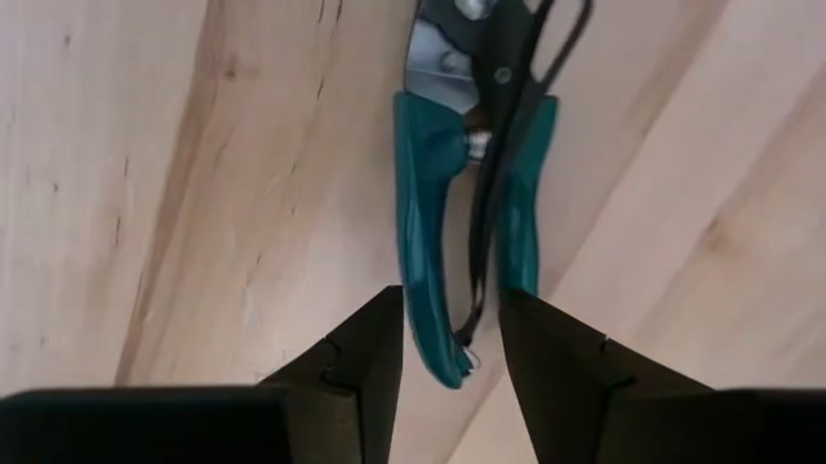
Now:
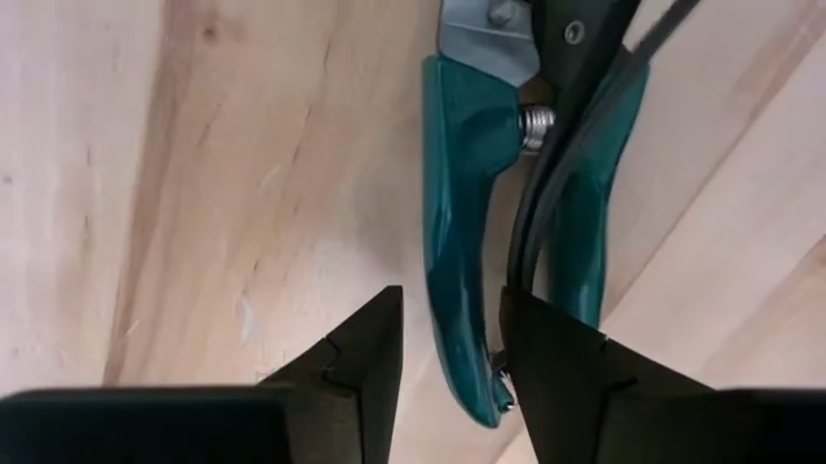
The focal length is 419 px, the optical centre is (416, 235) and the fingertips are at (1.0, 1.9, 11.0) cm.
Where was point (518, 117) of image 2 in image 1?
[464, 136]
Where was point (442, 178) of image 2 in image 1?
[410, 185]
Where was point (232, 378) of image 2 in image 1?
[234, 371]
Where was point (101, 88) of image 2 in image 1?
[142, 113]
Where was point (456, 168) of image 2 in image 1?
[420, 176]
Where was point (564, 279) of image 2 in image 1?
[508, 260]
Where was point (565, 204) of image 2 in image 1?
[504, 201]
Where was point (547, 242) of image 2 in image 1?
[494, 233]
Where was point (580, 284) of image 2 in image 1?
[521, 263]
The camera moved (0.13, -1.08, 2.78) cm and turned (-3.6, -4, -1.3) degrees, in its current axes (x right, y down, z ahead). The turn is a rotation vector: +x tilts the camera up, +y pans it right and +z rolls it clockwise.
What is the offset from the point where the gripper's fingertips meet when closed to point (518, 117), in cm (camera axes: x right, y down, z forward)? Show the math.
Same point in image 1: (464, 136)
Lens distortion: small
Without the rotation = (464, 136) rotated by (3.6, 4, 1.3) degrees = (498, 108)
Disparity in x = 498 - 518 = -20 px
Pixels from centre = 498 - 416 = 82 px
Depth = (focal length · move right - pixels from centre · move ahead) / disparity = (419 · 0.13 - 82 · 2.78) / (-20) = (54.47 - 227.96) / (-20) = -173.49 / (-20) = 8.7 cm
Right of the camera = (x - centre x) · depth / focal length = (518 - 416) · 8.7 / 419 = 2.1 cm
Down from the camera = (y - centre y) · depth / focal length = (117 - 235) · 8.7 / 419 = -2.5 cm
Offset = (right, down, depth) - fingertips = (2.1, -2.5, 8.7) - (1.0, 1.9, 11.0) = (1.1, -4.4, -2.3) cm
Would closing now pinch that exact spot? no
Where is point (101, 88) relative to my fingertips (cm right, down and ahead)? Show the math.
Same point in image 1: (142, 113)
Lens distortion: small
Without the rotation = (142, 113) rotated by (3.6, 4, 1.3) degrees = (180, 84)
Disparity in x = 180 - 101 = 79 px
Pixels from centre = 180 - 416 = -236 px
Depth = (focal length · move right - pixels from centre · move ahead) / disparity = (419 · 0.13 - (-236) · 2.78) / 79 = (54.47 - (-656.08)) / 79 = 710.55 / 79 = 9.0 cm
Right of the camera = (x - centre x) · depth / focal length = (101 - 416) · 9.0 / 419 = -6.8 cm
Down from the camera = (y - centre y) · depth / focal length = (88 - 235) · 9.0 / 419 = -3.2 cm
Offset = (right, down, depth) - fingertips = (-6.8, -3.2, 9.0) - (1.0, 1.9, 11.0) = (-7.8, -5.1, -2.0) cm
Would closing now pinch that exact spot? no
